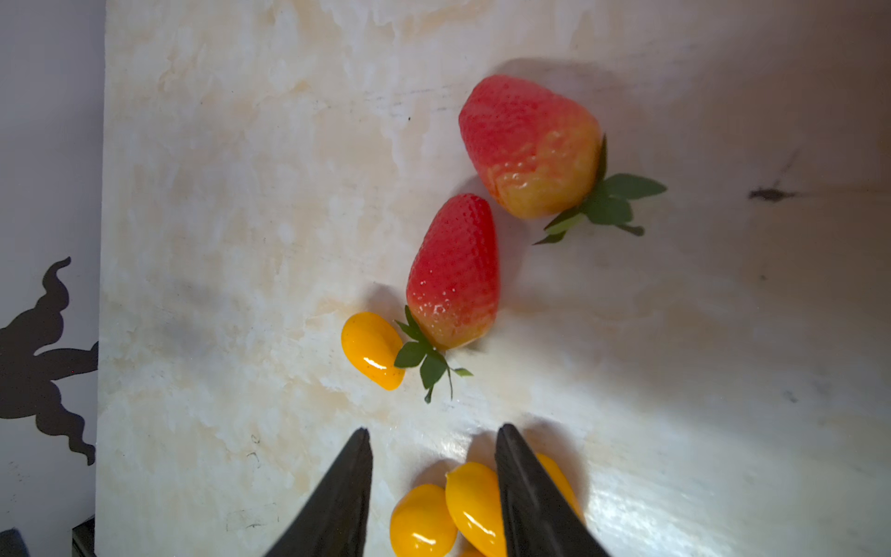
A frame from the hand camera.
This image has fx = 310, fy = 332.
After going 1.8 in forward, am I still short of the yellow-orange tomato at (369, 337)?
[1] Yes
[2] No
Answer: 1
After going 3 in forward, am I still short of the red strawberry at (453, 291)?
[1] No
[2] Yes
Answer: 1
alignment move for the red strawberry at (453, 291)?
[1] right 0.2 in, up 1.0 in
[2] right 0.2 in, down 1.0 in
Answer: 1
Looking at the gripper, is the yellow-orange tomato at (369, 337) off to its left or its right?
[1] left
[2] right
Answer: 1
